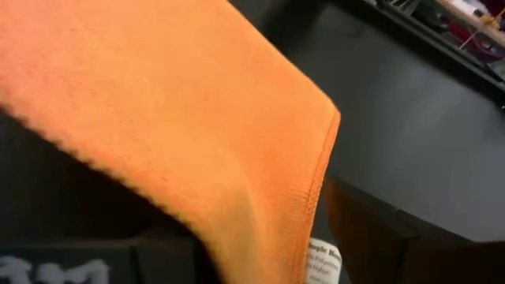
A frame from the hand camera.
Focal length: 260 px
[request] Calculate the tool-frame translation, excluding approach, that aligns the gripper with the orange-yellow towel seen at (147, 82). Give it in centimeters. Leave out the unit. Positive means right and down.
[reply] (-5.7, -4.1)
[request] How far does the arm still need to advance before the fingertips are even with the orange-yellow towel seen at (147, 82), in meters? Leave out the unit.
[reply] 0.018
